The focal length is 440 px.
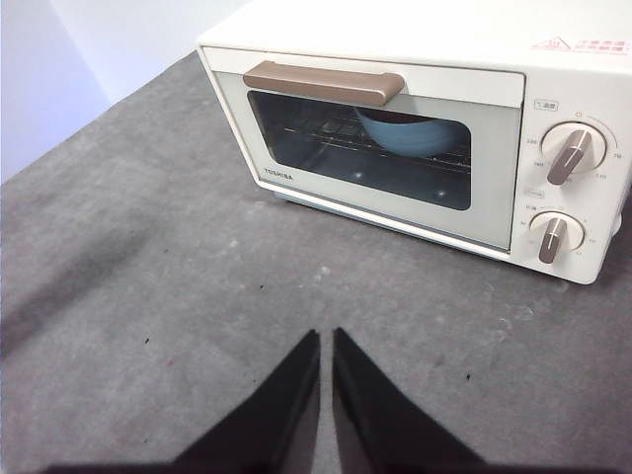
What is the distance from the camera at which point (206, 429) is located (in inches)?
14.34

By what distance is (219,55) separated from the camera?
1.331ft

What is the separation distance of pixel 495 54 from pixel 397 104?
78mm

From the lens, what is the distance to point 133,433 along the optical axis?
0.376m

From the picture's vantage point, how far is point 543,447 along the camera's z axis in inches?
11.93

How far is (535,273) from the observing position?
0.398 meters

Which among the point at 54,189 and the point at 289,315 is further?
the point at 54,189

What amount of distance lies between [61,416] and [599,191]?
46.9 centimetres

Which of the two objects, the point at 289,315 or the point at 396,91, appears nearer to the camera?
the point at 396,91

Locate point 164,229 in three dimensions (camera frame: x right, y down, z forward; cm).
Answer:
(-19.9, -0.8, 55.6)

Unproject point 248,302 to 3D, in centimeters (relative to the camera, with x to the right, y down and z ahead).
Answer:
(-7.6, 6.7, 44.5)

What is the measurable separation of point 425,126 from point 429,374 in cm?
19.4

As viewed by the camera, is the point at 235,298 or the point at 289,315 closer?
the point at 289,315

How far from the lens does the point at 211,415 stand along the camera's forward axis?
0.371 m

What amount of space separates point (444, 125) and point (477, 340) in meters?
0.175

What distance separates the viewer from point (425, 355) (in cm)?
36.6

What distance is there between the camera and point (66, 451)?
377mm
